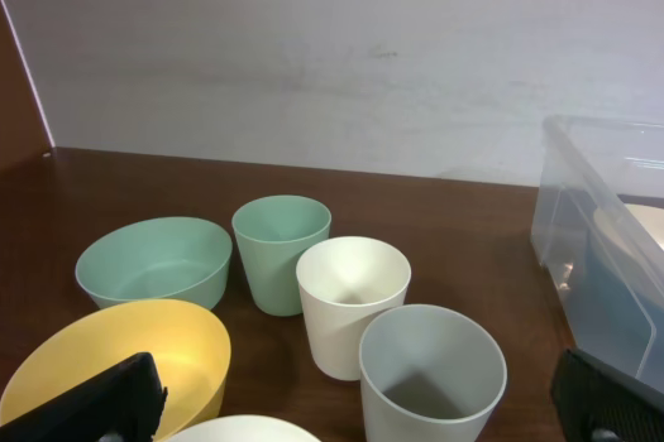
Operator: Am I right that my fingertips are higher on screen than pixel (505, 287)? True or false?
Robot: false
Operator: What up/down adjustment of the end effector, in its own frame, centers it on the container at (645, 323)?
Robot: down: 6.9 centimetres
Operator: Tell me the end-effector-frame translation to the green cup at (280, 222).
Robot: left: 7.4 centimetres; down: 8.7 centimetres; forward: 26.5 centimetres
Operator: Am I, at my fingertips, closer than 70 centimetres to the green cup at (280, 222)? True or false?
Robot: true
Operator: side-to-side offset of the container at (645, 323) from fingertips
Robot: right: 15.1 centimetres
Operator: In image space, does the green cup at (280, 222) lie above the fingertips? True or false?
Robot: true
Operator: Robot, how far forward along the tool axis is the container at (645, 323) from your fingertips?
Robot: 10.2 centimetres
